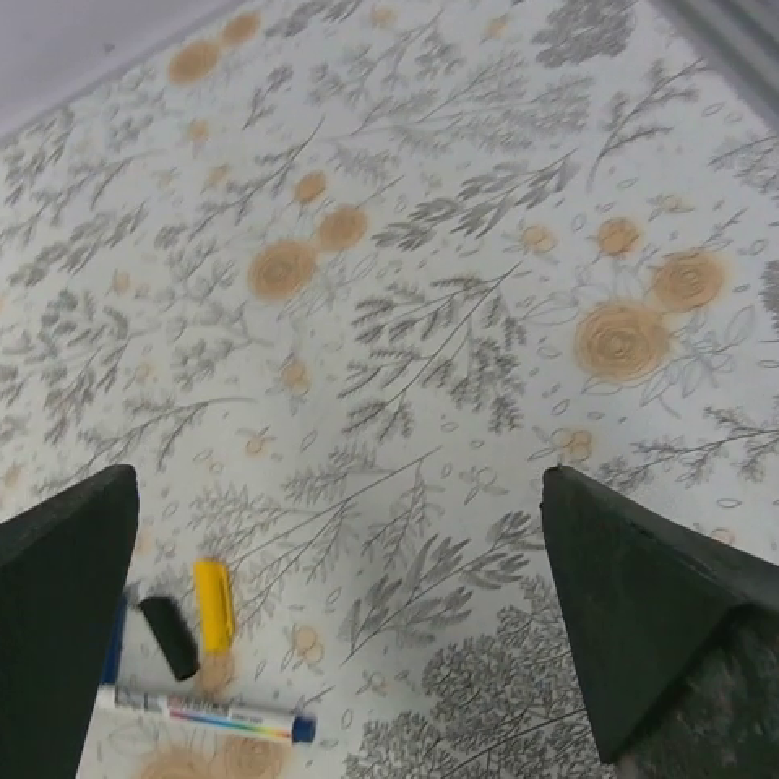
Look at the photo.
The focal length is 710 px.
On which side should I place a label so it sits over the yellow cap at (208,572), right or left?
left
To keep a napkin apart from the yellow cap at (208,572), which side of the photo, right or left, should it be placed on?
right
